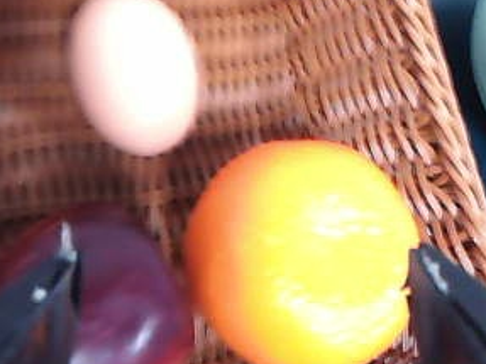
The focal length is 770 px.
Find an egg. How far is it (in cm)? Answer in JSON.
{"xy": [134, 68], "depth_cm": 25.7}
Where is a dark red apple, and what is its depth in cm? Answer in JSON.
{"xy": [134, 332], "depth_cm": 20.7}
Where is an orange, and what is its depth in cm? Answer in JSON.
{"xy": [303, 234], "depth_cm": 23.5}
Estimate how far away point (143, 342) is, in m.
0.208
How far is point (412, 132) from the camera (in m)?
0.283
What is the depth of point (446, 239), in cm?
27.4
